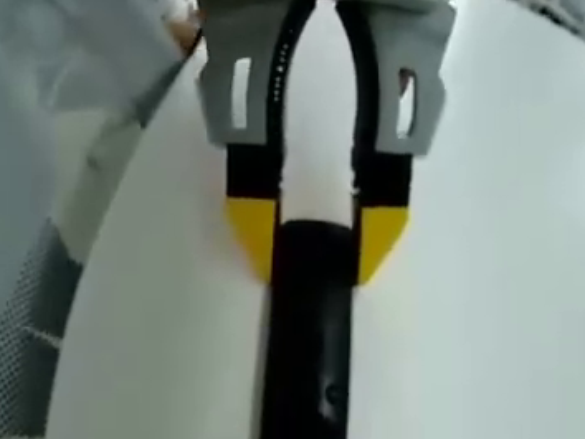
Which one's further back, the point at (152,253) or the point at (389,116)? The point at (152,253), by depth.
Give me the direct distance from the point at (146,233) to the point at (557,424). 10.3in
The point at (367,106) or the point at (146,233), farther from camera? The point at (146,233) is further away.
